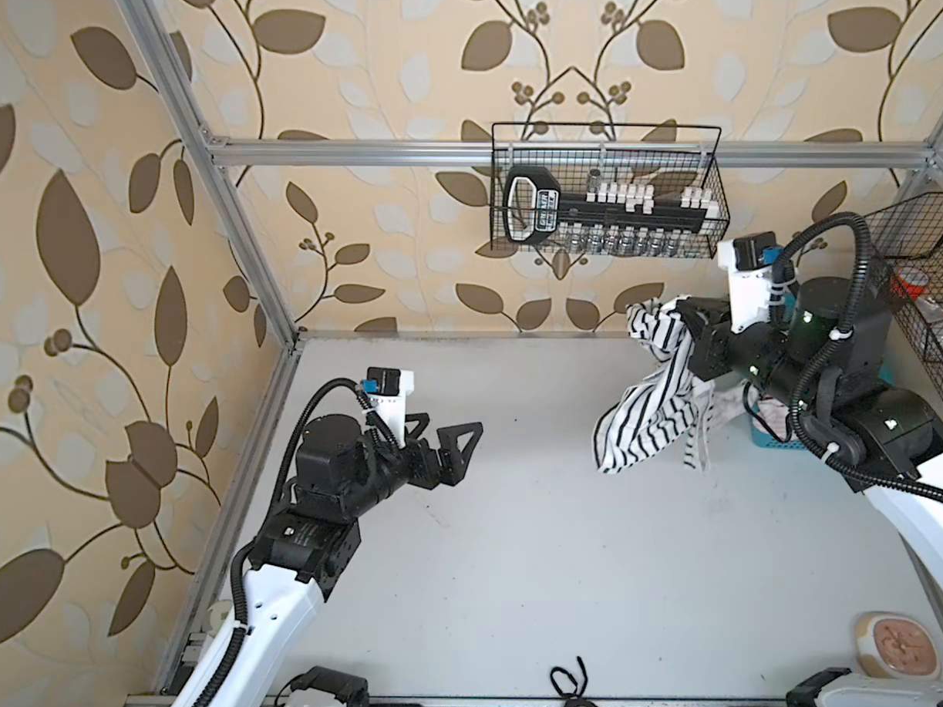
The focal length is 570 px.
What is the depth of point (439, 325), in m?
1.25
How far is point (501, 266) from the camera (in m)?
1.13
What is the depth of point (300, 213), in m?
1.04
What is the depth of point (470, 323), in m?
1.25
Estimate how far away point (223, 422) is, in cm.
101.7
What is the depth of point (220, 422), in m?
1.01
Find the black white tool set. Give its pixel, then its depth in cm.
(607, 217), 85.0 cm
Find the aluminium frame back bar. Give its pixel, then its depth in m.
(208, 154), 0.927 m
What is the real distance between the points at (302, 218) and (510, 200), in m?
0.44
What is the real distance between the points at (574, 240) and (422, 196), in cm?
30.9
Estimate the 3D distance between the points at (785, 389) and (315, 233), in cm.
89.1
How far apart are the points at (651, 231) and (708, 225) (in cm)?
8.5
